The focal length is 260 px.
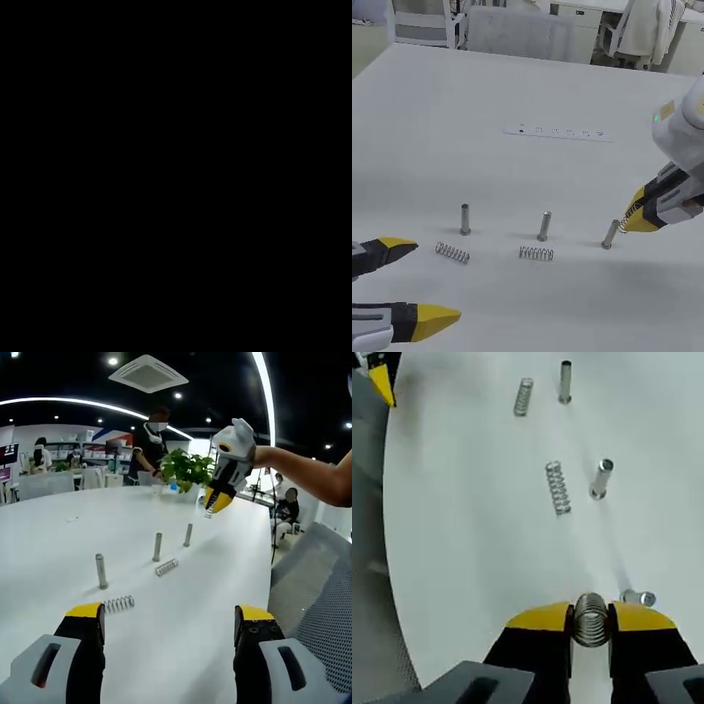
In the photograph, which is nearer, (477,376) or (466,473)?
(466,473)

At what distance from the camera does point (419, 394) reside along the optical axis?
12.48 inches

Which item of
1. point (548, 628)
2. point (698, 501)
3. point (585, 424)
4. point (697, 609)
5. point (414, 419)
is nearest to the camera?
point (548, 628)

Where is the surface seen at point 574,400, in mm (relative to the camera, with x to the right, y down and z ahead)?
(52, -151, 283)

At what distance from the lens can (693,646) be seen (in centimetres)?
19.6

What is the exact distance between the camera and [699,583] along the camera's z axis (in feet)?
0.693

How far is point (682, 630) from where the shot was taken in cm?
20.3

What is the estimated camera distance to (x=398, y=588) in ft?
0.811

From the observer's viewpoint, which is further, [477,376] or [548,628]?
[477,376]

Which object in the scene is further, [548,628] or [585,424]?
[585,424]

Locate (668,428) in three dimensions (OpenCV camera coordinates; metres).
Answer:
(0.163, -0.116, 0.260)

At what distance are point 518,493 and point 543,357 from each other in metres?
0.210

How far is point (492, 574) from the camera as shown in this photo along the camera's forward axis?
24.0 centimetres

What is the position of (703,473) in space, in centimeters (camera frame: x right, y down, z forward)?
(19.3, -5.6, 24.0)

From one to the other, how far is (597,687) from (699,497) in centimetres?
21.8

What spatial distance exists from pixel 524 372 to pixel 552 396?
6.1 centimetres

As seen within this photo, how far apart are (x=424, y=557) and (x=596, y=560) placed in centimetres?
16.8

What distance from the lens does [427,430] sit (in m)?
0.296

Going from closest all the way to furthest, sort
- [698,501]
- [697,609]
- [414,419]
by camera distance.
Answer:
1. [697,609]
2. [698,501]
3. [414,419]

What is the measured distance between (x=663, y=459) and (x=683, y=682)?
0.256 m

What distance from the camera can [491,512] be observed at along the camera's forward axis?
0.840 ft

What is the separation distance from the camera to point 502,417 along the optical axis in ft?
0.940

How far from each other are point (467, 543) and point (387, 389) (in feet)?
0.552
